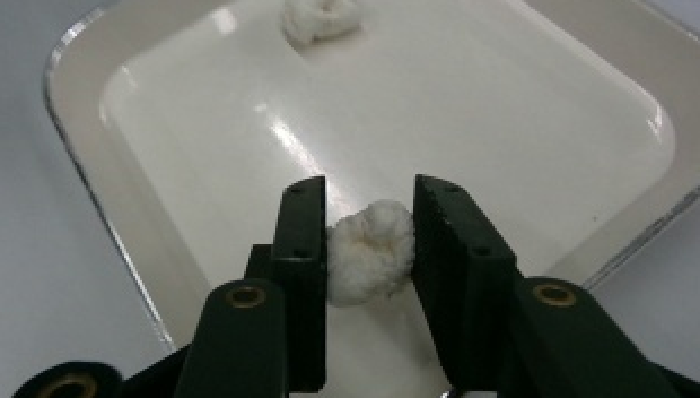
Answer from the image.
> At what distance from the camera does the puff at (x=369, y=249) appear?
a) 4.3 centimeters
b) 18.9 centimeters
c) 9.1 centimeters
c) 9.1 centimeters
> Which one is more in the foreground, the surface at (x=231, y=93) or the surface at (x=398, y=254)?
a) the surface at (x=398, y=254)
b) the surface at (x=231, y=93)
a) the surface at (x=398, y=254)
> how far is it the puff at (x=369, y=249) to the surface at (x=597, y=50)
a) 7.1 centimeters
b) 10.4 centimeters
b) 10.4 centimeters
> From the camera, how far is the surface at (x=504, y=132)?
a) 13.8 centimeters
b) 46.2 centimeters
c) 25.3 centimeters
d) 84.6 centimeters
a) 13.8 centimeters
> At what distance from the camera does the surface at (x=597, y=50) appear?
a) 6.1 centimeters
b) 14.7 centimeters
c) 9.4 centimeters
b) 14.7 centimeters
